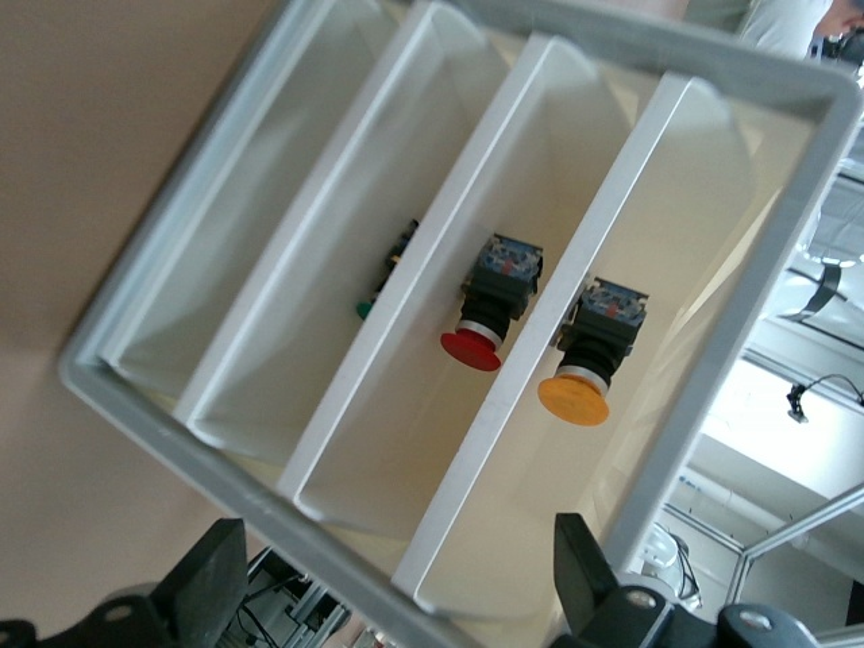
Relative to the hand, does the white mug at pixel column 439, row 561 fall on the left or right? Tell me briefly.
I'd need a view that shows the white mug, and this one doesn't.
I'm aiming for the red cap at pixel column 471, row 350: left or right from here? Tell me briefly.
For the red cap at pixel column 471, row 350, it's right.
